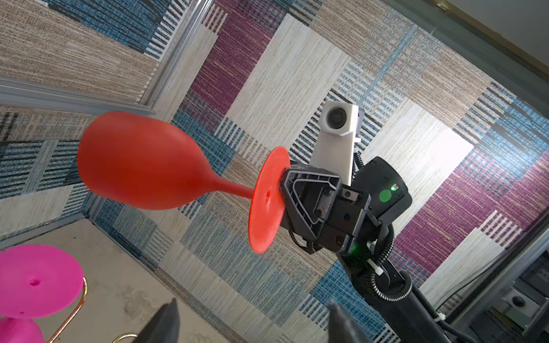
<question>How far does the surface at column 249, row 292 lie from the point of view of this shot (inches)? Number only.</question>
<answer>31.8</answer>
<question>How far does the surface at column 222, row 290 lie from the point of view of this shot (inches)? Number only.</question>
<answer>32.2</answer>
<question>How far does the surface at column 247, row 117 lie from the point of view of this shot (inches)? Number only.</question>
<answer>29.3</answer>
<question>How far does the surface at column 398, row 235 lie from the point of view of this shot (inches)? Number only.</question>
<answer>28.9</answer>
<question>How far does the surface at column 148, row 265 lie from the point of view of this shot (inches)? Number only.</question>
<answer>32.8</answer>
<question>How far does the surface at column 220, row 60 lie from the point of view of this shot (inches)? Number only.</question>
<answer>29.0</answer>
